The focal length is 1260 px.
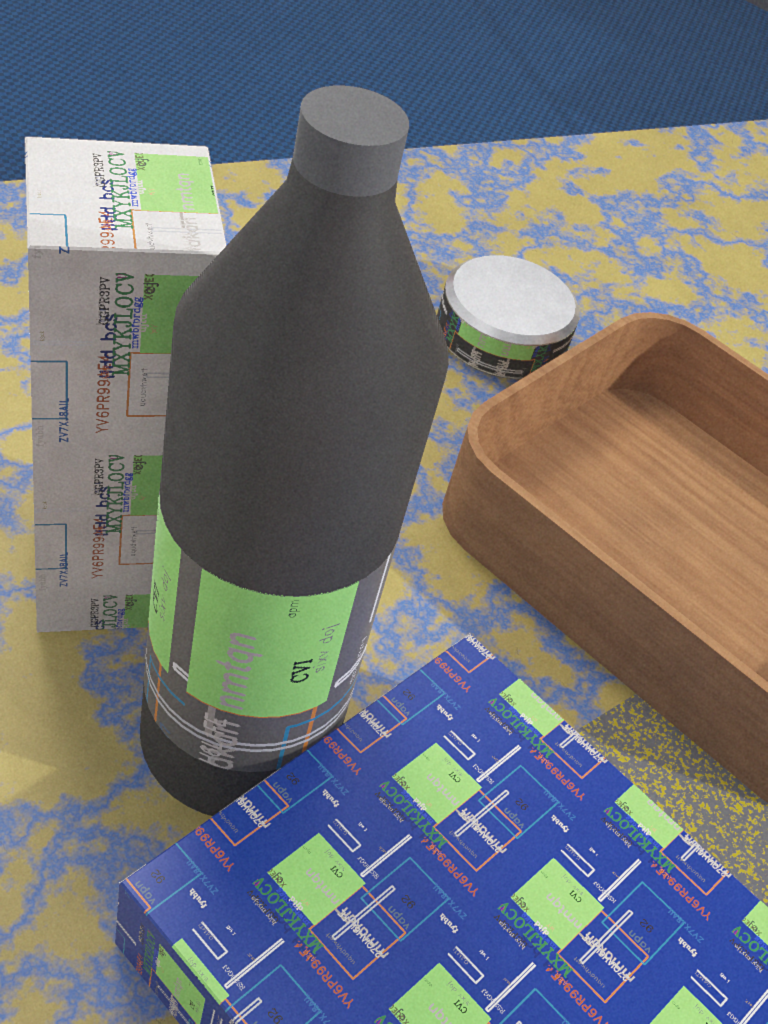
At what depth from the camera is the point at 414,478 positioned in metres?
0.426

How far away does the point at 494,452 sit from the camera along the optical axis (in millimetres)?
701

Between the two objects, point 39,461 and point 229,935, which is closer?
point 229,935

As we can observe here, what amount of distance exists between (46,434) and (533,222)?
0.499 m

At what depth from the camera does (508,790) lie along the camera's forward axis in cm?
51.0

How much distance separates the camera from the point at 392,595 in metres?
0.638

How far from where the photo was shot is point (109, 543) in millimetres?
546

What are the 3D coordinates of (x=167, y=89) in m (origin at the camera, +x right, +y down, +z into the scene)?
(-0.375, -0.733, 2.183)

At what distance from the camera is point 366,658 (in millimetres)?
608

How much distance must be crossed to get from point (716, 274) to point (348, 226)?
1.969 feet

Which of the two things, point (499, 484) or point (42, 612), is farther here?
point (499, 484)

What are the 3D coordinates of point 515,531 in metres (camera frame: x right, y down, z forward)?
(0.066, 0.010, 0.631)

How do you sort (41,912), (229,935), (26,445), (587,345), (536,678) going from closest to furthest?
(229,935) < (41,912) < (536,678) < (26,445) < (587,345)

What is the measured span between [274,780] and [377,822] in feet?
0.142

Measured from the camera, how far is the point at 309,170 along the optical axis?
0.343 metres

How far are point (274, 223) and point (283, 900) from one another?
0.809 feet

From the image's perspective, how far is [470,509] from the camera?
648 millimetres
